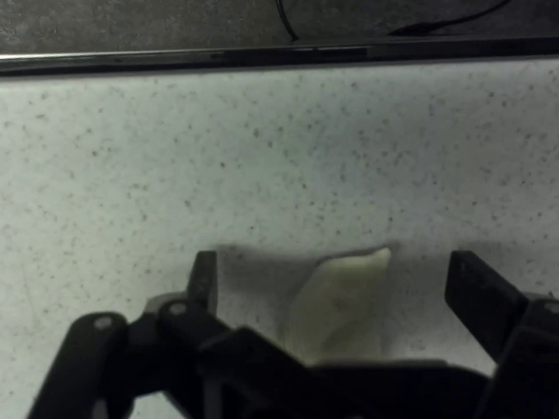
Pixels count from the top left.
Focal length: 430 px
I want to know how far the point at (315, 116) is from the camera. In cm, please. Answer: 15.6 cm
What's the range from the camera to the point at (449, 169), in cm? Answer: 17.0 cm
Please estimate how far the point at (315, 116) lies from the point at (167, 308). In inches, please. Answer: 3.4 in
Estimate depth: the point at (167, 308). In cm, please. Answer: 11.2 cm
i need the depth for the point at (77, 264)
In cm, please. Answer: 16.5 cm
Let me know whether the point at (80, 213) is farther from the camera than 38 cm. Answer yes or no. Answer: no
